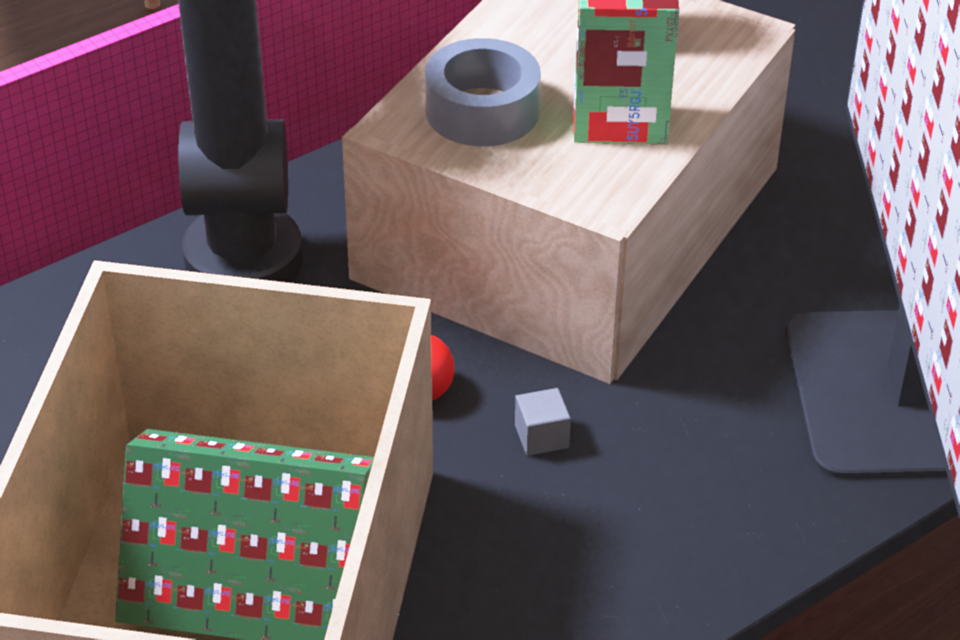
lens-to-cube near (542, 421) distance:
1.9 m.
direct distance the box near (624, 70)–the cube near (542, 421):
0.3 m.
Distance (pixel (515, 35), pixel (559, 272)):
0.3 m.
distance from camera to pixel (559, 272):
1.9 m.
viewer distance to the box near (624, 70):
1.9 m.
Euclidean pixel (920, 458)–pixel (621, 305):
0.3 m.
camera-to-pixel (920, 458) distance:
1.9 m.
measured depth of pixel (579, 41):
1.9 m.
